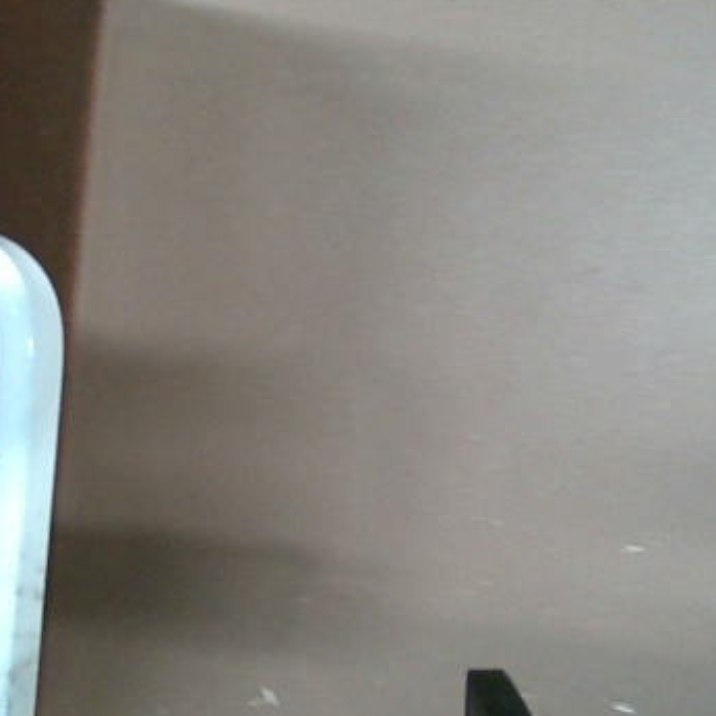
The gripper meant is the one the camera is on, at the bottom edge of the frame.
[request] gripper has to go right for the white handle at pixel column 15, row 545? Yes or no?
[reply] No.
